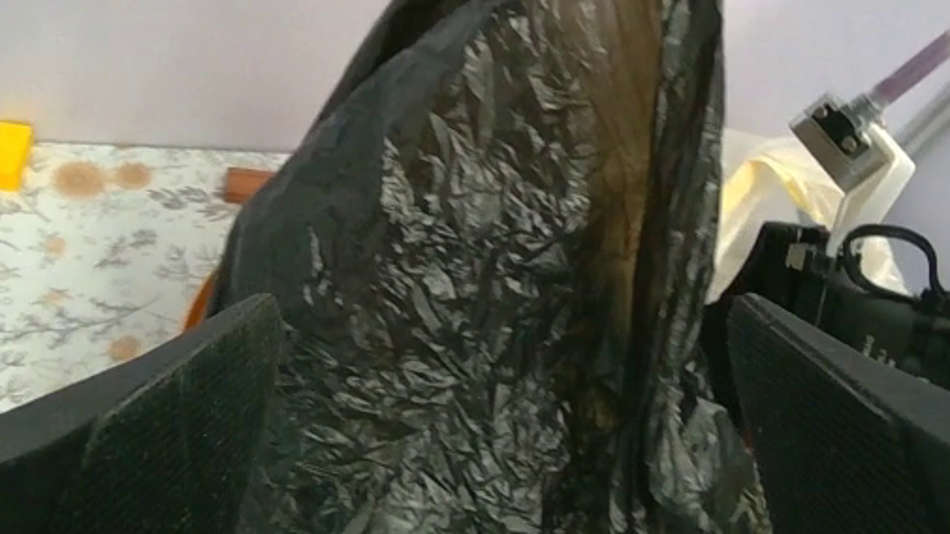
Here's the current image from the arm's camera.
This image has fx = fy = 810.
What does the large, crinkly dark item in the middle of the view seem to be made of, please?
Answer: Thin plastic
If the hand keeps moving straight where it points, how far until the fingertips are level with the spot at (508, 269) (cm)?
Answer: 5.5 centimetres
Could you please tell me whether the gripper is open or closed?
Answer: Open
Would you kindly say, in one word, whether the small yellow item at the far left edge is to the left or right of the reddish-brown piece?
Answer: Left
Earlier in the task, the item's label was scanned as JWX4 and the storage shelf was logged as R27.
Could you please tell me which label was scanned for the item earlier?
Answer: JWX4
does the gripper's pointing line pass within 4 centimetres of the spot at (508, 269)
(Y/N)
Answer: N
